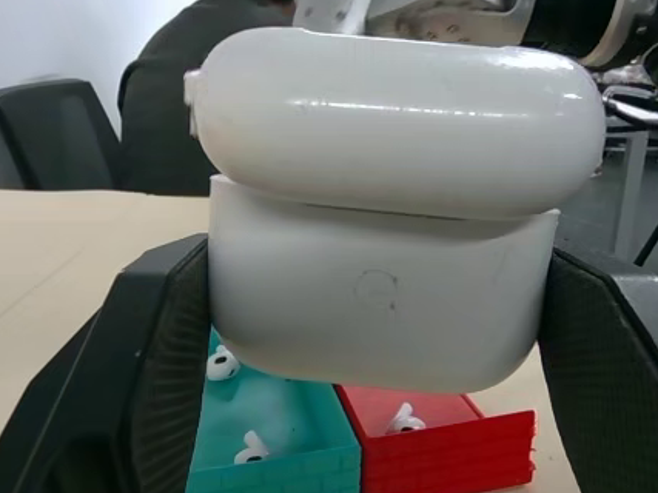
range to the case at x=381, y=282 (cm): 9
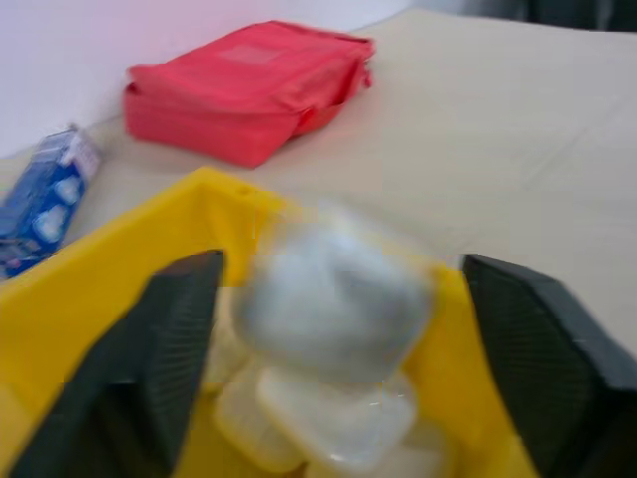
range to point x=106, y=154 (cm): 46
